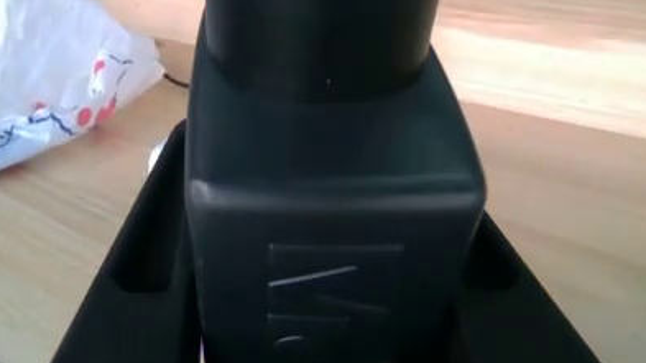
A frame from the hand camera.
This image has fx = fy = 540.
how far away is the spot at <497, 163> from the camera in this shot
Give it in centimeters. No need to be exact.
49

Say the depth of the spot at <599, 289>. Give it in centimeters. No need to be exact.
37

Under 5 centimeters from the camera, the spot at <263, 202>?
nope

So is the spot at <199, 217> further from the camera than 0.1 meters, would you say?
nope

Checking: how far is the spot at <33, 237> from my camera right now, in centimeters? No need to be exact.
36

